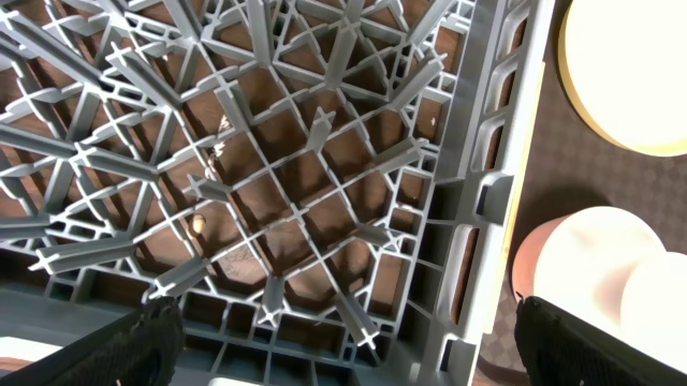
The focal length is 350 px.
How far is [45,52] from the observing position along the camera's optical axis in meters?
0.20

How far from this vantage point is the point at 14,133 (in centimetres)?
18.4

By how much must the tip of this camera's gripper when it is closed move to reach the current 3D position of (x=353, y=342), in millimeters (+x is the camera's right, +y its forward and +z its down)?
(7, 169, 79)

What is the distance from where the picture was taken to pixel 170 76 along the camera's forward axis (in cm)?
25.9

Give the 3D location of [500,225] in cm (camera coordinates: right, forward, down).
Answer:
(8.4, 18.9, 1.7)

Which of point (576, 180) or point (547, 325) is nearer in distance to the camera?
point (547, 325)

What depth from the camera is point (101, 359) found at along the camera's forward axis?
64 mm

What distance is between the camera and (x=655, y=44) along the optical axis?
0.32 metres

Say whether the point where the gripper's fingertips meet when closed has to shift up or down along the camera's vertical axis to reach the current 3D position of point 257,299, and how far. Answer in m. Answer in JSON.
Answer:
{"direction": "down", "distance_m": 0.044}

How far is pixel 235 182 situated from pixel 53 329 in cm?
13.6

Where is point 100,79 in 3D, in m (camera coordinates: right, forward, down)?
(-0.172, 0.241, -0.080)

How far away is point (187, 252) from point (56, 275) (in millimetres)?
79

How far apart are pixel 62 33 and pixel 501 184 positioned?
30.6cm

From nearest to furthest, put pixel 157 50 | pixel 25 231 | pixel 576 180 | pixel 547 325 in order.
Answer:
pixel 547 325
pixel 25 231
pixel 157 50
pixel 576 180

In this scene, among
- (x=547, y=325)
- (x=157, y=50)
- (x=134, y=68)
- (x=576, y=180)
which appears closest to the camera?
(x=547, y=325)

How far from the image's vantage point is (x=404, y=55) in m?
0.28

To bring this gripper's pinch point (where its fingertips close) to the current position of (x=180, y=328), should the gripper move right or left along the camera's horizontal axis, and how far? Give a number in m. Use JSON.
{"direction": "left", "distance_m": 0.044}

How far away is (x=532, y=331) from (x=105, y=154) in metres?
0.23

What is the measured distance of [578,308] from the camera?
23.1 centimetres

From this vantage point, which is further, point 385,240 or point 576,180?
point 576,180

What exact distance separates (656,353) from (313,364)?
0.21m

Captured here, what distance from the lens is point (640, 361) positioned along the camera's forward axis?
0.200 ft

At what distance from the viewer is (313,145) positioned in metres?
0.24

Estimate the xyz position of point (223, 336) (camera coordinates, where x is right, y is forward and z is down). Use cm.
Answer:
(-8.6, 24.3, 10.0)

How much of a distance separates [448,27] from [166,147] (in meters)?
0.24

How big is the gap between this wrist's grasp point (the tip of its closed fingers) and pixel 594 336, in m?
0.06

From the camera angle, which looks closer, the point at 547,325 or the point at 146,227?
the point at 547,325
